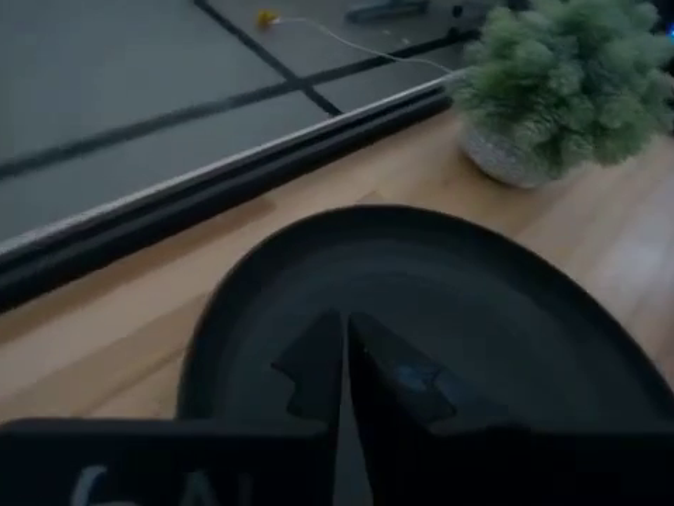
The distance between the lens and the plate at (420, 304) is 10.4 inches.
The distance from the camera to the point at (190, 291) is 8.9 inches.
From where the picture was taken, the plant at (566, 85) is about 11.4 inches away.
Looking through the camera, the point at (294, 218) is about 10.9 inches away.
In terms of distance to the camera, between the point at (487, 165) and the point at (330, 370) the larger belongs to the point at (487, 165).
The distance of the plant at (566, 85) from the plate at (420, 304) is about 6.5 inches.
